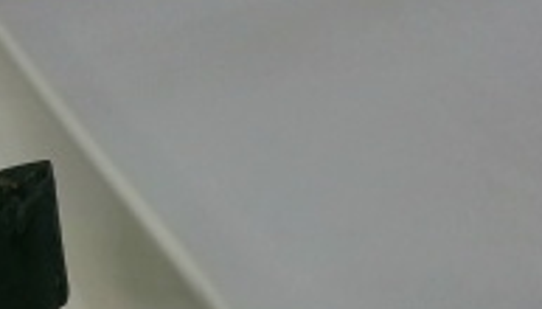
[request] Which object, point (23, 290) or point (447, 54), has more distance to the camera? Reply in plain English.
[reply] Point (447, 54) sits farther back.
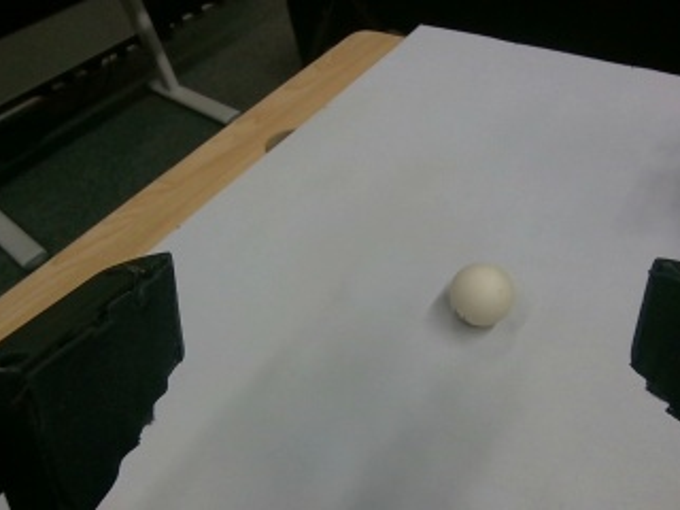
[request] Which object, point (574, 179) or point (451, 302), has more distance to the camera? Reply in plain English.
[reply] Point (574, 179) sits farther back.
